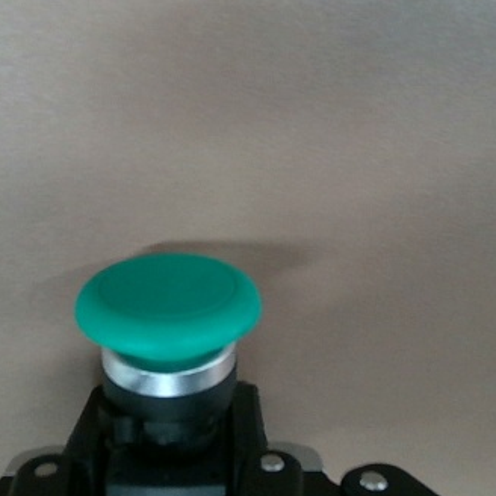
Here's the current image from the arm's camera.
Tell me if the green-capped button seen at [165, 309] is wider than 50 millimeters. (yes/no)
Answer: no
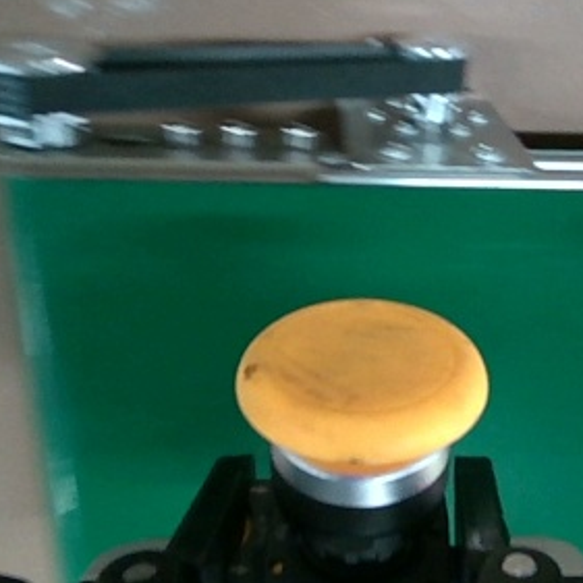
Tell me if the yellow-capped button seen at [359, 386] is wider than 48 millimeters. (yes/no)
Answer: no
